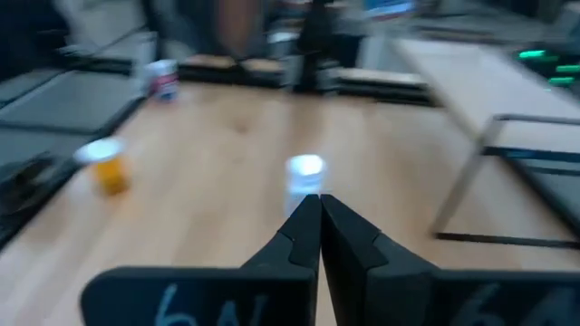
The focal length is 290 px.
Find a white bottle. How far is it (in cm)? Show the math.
Position in the image: (304, 166)
Edges: (287, 185), (322, 186)
Size in the image = √((322 − 287)² + (186 − 185)²) = 35 px
Physical size ≈ 4.3 cm
Distance from the camera = focal length × physical size ÷ size in the image = 290 × 4.3 ÷ 35 = 35.6 cm
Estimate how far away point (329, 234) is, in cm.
8.2
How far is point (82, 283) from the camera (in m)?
0.30
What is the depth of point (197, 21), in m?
0.67
